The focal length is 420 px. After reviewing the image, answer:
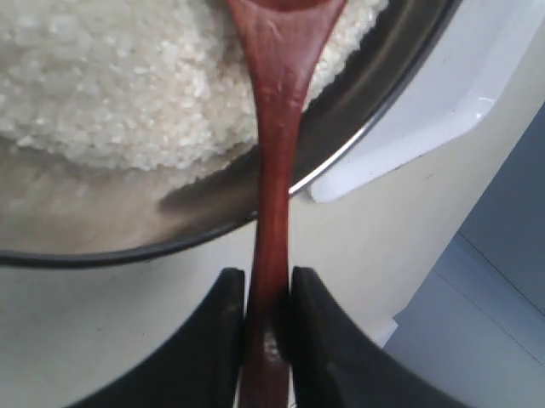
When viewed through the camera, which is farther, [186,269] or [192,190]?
[186,269]

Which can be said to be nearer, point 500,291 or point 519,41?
point 519,41

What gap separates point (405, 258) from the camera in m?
0.535

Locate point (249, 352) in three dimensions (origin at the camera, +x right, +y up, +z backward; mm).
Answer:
(-6, -40, -103)

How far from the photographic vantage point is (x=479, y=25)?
254 millimetres

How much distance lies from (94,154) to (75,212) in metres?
0.015

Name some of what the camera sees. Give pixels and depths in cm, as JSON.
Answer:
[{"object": "steel bowl", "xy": [375, 111], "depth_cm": 12.5}, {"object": "dark reddish-brown spoon", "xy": [277, 127], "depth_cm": 9.9}, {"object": "white rice", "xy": [111, 94], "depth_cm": 9.7}]

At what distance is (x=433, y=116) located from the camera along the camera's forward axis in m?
0.303

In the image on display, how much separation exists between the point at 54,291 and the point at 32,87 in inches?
5.08

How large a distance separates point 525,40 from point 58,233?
1.077 feet

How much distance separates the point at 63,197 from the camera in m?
0.102

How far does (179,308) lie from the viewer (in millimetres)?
266

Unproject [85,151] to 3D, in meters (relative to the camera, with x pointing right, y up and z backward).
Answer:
(-0.045, 0.009, -0.103)

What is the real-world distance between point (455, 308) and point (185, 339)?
1066 mm

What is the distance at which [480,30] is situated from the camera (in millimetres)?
260

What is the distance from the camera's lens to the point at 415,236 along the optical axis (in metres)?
0.493

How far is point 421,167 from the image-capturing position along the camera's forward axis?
1.181 feet
